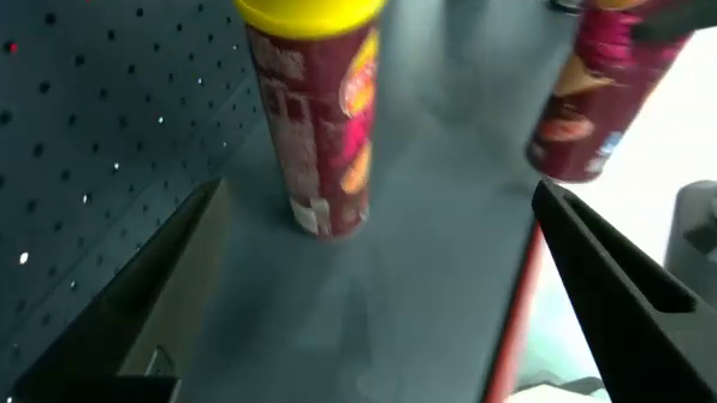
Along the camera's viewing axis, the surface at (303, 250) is 330 millimeters out.
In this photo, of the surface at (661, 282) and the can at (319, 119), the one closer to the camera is the surface at (661, 282).
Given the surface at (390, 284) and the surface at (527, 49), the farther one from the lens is the surface at (527, 49).
